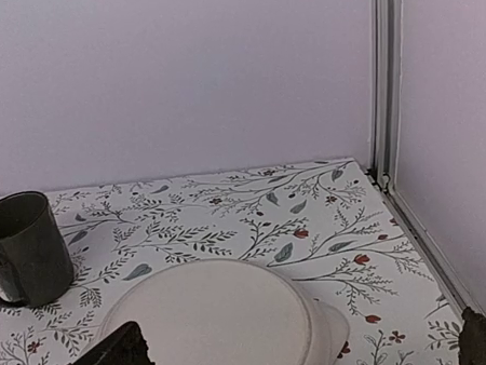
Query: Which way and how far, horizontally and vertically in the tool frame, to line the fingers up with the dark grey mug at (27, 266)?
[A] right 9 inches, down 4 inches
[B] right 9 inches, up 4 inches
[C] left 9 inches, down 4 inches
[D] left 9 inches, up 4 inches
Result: C
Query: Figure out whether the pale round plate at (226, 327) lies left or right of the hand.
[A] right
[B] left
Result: B
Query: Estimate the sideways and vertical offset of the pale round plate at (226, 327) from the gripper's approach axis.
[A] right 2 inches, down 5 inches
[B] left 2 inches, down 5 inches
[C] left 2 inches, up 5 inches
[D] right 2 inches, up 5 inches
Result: B
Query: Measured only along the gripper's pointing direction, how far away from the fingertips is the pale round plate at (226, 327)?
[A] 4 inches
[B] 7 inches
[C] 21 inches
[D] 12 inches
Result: A
